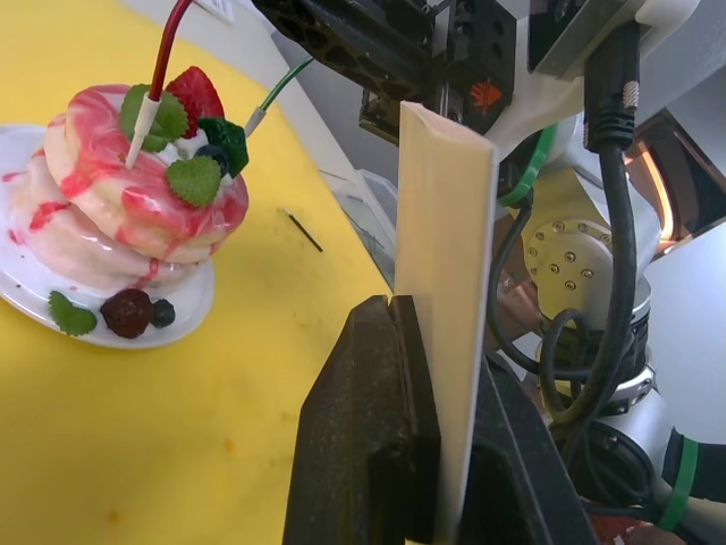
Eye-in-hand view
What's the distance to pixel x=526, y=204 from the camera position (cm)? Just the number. 21
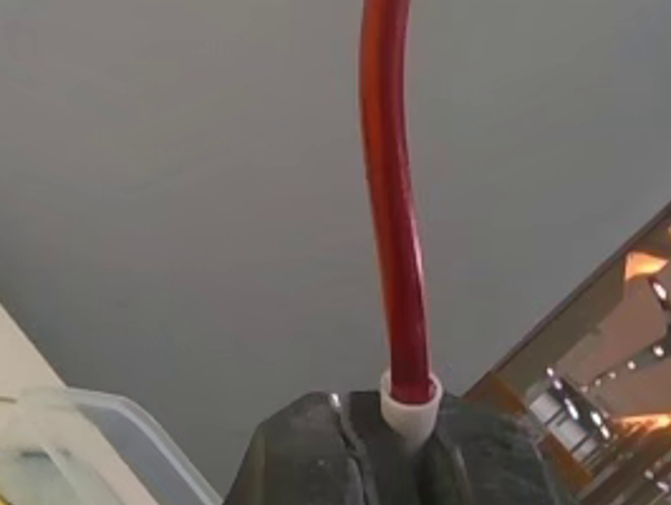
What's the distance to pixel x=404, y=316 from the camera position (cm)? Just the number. 8
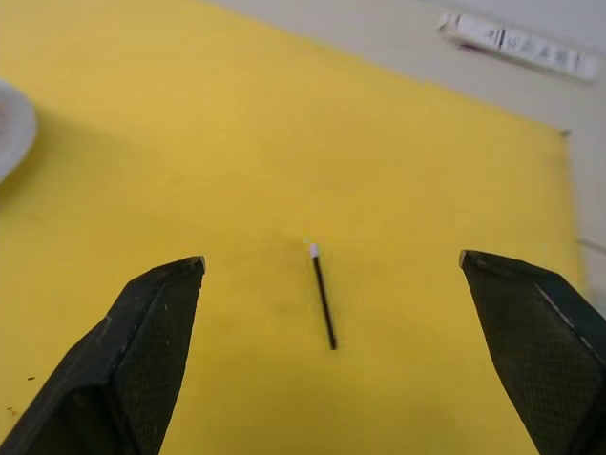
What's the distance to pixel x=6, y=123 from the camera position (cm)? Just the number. 18
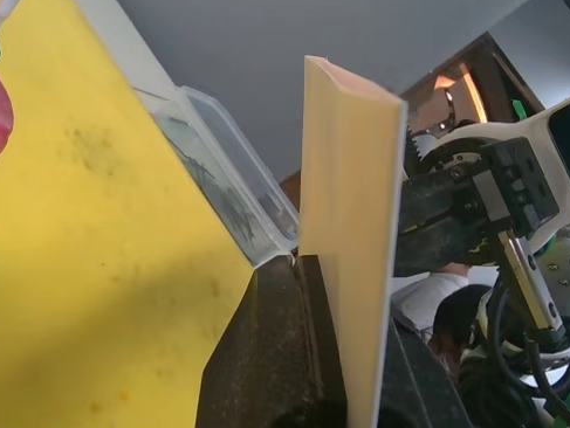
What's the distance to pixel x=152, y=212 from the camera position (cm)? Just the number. 34
